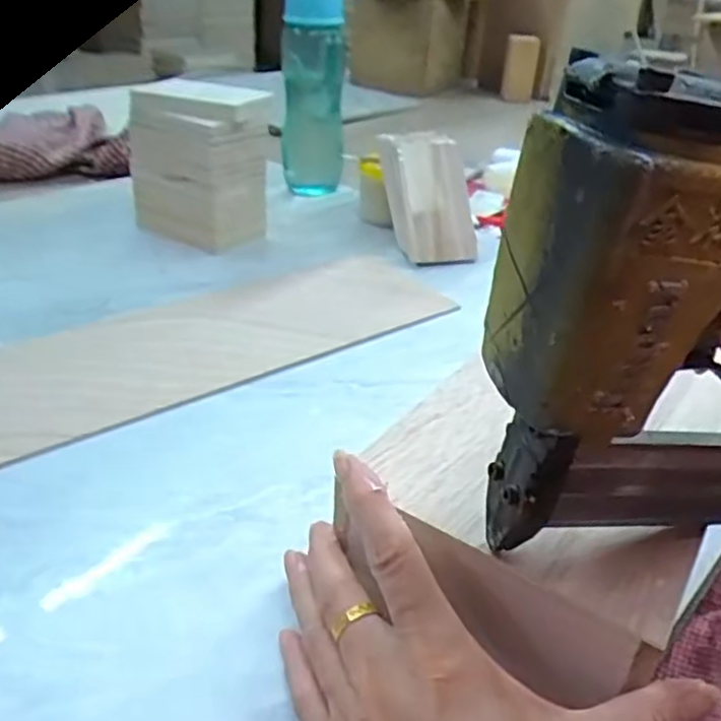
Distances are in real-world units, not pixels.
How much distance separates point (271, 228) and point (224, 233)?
8.1cm

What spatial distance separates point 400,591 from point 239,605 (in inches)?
4.67

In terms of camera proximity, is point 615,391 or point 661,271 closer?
point 661,271

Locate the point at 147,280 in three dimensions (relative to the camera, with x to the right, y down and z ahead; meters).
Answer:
(-0.198, -0.074, 0.636)

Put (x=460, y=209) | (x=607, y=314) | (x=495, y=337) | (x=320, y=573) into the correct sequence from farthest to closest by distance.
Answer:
(x=460, y=209), (x=320, y=573), (x=495, y=337), (x=607, y=314)

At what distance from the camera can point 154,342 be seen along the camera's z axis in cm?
53.5

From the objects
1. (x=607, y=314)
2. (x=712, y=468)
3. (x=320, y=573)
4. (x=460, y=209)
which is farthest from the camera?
(x=460, y=209)

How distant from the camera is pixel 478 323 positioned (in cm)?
59.4

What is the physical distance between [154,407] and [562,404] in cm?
33.2

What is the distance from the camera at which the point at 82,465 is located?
1.332ft

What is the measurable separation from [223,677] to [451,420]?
157 mm

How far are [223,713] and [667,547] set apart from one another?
194 mm

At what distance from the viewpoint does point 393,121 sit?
1438mm

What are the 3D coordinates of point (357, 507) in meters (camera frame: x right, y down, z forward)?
(-0.001, 0.057, 0.265)

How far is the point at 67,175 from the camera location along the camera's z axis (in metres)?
0.940

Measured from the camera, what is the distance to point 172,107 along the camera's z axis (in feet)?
2.153

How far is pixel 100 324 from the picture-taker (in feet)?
1.835

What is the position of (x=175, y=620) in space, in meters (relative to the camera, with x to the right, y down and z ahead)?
(-0.087, 0.123, 0.322)

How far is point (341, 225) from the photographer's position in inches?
30.89

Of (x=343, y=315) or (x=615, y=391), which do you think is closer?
(x=615, y=391)

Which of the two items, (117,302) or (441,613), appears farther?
(117,302)

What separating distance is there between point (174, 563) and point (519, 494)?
0.197 m

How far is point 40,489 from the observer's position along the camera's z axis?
0.391 metres
